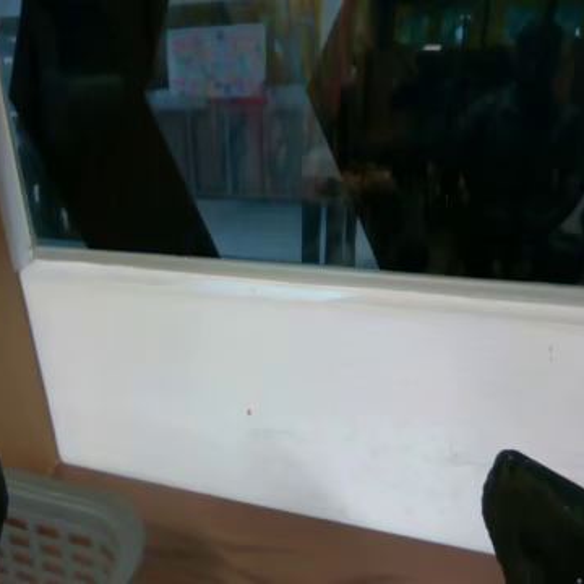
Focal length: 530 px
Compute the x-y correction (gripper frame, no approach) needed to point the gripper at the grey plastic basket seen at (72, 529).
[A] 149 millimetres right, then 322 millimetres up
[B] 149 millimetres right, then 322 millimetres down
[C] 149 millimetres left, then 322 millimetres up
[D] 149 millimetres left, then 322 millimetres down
D
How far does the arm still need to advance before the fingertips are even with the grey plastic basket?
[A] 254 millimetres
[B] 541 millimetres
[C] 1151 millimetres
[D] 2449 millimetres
A
